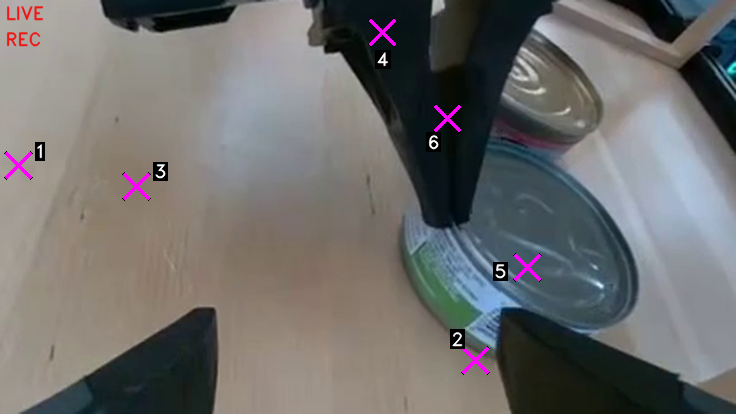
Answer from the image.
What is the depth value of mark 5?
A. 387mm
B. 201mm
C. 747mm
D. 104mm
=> B.
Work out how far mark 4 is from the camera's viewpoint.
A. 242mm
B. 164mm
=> B.
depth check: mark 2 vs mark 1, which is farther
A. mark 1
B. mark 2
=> B.
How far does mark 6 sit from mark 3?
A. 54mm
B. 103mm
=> B.
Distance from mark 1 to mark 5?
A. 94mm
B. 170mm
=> B.
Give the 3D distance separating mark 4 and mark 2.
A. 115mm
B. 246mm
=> A.
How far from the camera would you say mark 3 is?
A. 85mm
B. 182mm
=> B.
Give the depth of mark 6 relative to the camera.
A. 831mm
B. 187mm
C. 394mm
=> B.
